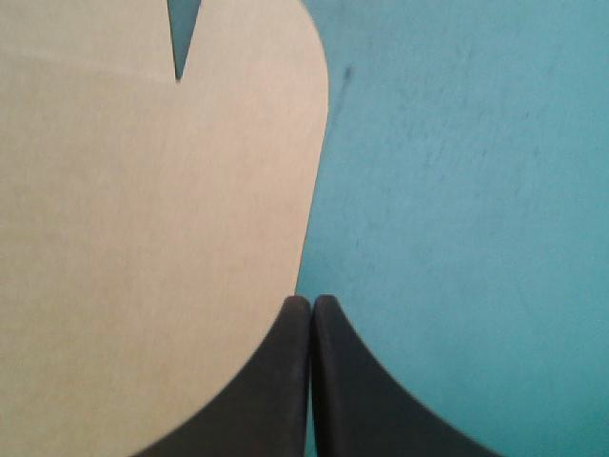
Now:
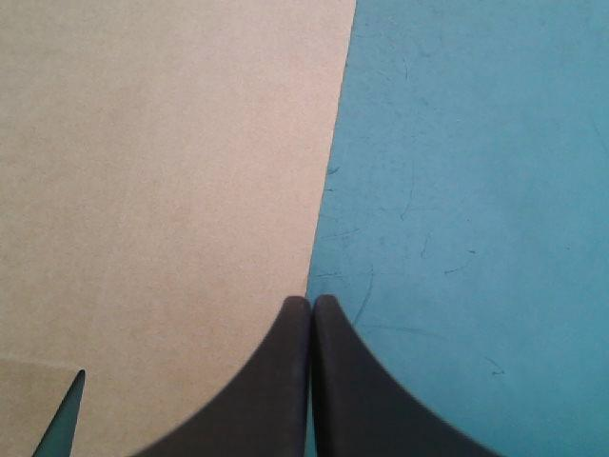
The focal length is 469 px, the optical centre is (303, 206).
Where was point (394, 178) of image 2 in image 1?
hidden
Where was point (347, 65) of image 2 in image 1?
[310, 235]
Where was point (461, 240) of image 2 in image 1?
hidden
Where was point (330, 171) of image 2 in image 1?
hidden
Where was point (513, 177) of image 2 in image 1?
[444, 331]
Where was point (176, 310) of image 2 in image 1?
out of view
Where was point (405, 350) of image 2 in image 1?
out of view
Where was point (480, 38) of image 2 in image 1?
[423, 209]
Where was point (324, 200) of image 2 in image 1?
hidden
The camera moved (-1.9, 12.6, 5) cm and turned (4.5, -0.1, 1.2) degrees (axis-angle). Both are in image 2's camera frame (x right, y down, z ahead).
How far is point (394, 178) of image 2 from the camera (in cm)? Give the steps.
In image 1: hidden, so can't triangulate
Depth ≈ 26.0 cm
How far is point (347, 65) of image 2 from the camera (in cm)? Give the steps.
In image 1: (310, 235)
Lens distortion: small
Without the rotation = (310, 235) rotated by (-4.5, 0.1, -1.2) degrees = (312, 272)
Shift in y = 272 − 65 = 207 px
Pixels from centre = 272 − 206 = 66 px
Depth = (focal length × move down − pixels from centre × move ahead) ÷ shift = (469 × 12.6 − 66 × 5) ÷ 207 = (5909.4 − 330) ÷ 207 = 5579.4 ÷ 207 = 27.0 cm
